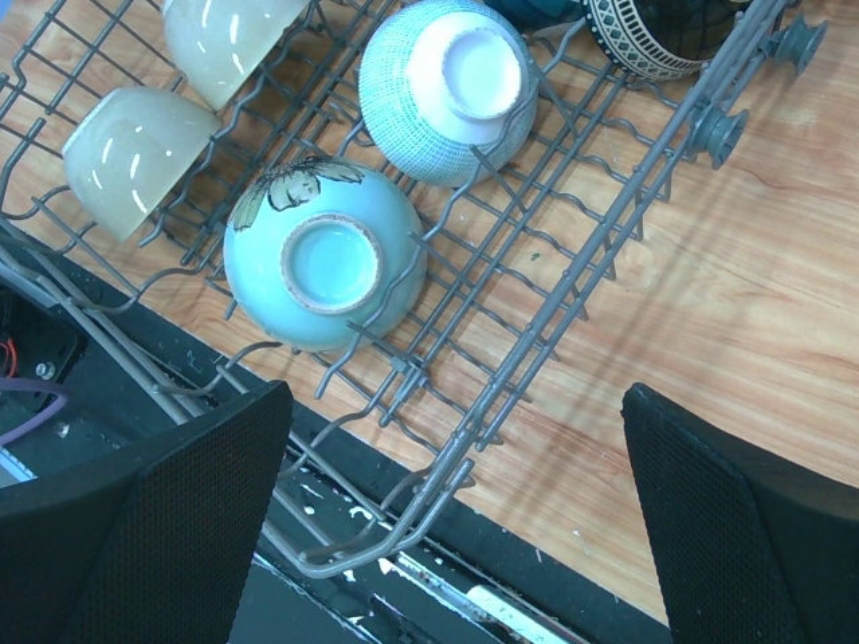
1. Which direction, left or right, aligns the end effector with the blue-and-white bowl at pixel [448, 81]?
Left
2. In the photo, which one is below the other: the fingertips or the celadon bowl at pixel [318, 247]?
The fingertips
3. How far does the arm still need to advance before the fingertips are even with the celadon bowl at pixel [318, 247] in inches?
Approximately 5.5 inches
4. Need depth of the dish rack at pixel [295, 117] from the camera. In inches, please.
Approximately 17.7 inches
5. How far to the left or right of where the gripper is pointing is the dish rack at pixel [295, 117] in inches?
5.4 inches left
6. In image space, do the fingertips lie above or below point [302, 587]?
Above
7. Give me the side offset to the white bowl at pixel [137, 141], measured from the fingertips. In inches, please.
8.5 inches left
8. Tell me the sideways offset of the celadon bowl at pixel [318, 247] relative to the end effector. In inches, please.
3.0 inches left
